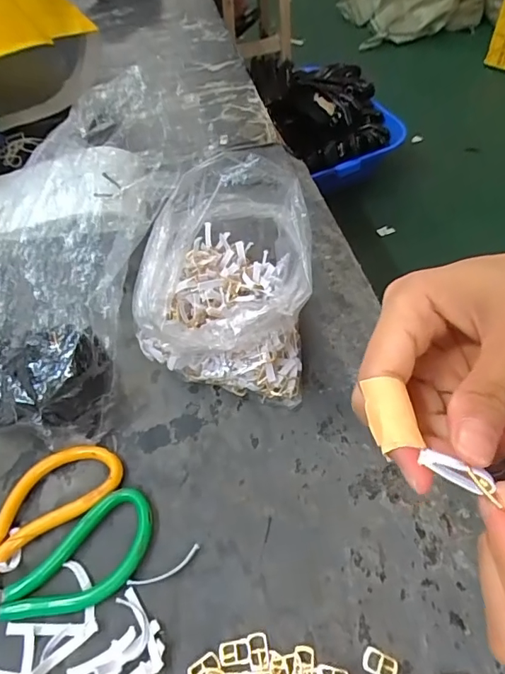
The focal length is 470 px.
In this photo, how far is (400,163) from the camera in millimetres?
1502

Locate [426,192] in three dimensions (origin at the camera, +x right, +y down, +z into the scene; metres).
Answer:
(0.544, -0.452, 1.485)

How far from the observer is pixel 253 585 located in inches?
11.69

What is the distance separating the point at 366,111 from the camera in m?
1.439

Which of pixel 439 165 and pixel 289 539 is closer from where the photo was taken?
pixel 289 539

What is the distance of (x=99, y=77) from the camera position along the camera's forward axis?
0.611 meters

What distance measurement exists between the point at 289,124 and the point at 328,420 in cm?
134.3

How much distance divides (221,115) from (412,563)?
1.595ft

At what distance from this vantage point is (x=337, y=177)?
1.351m

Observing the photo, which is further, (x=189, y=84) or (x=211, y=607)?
(x=189, y=84)

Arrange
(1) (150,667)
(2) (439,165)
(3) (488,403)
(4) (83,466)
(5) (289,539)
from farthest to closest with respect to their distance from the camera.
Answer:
(2) (439,165)
(4) (83,466)
(5) (289,539)
(1) (150,667)
(3) (488,403)

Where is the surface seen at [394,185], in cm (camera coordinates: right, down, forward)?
(44.3, -47.3, 148.0)

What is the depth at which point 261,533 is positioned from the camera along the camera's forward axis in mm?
314

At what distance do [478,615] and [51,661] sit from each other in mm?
248

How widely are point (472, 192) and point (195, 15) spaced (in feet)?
3.591

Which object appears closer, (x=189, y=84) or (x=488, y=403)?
(x=488, y=403)

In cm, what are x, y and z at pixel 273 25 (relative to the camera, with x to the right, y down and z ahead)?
(7.5, -112.7, 169.7)

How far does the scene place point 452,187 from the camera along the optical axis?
151.4 centimetres

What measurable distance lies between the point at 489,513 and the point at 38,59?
23.59 inches

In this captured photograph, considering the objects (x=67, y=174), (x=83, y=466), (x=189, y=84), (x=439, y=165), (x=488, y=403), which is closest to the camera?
(x=488, y=403)

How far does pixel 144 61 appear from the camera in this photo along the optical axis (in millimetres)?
656

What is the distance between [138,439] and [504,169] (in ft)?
5.350

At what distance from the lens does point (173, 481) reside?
337 mm
